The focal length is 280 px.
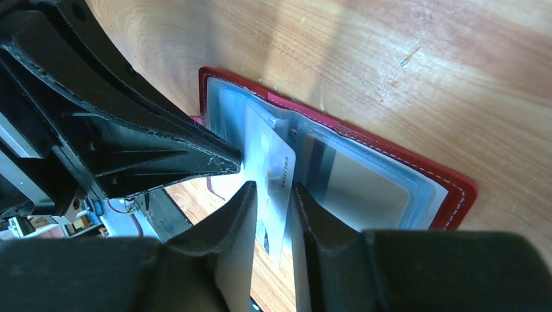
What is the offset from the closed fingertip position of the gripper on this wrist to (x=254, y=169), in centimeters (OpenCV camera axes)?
(-0.5, -0.9, 1.8)

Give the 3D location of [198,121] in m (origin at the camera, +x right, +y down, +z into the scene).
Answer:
(-0.057, -0.025, 0.211)

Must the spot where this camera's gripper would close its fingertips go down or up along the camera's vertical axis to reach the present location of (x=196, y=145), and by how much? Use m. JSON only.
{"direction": "up", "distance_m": 0.023}

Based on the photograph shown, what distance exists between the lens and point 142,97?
14.1 centimetres

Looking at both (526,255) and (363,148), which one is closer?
(526,255)

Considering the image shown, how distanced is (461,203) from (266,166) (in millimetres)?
90

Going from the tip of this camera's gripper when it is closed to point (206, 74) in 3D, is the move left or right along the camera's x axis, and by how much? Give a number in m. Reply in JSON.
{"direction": "left", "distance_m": 0.036}

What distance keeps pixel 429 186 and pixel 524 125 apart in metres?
0.032

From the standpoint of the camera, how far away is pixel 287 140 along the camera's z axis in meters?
0.143

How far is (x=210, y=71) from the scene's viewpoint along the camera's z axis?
175 millimetres

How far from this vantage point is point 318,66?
0.123 metres

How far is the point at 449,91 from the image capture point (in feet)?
0.298

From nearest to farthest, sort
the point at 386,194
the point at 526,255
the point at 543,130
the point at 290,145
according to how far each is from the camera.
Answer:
the point at 526,255
the point at 543,130
the point at 386,194
the point at 290,145

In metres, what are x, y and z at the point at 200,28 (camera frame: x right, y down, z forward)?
(-0.046, -0.079, 0.174)

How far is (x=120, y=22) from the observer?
0.832ft

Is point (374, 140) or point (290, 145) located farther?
point (290, 145)

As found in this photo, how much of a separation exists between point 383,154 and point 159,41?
0.626 ft

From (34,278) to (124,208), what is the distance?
46.1 cm

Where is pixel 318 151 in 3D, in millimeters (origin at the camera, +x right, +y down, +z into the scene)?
(22, -1, 133)

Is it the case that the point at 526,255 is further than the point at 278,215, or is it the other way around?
the point at 278,215

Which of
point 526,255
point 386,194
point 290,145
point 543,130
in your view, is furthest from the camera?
point 290,145

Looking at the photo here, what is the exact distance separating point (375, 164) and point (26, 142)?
0.461 feet

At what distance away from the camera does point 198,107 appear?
210 millimetres

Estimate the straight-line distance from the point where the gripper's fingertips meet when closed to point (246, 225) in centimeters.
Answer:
4.4

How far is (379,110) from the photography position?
110 mm

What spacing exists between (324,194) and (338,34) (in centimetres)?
7.3

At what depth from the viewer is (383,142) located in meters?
0.113
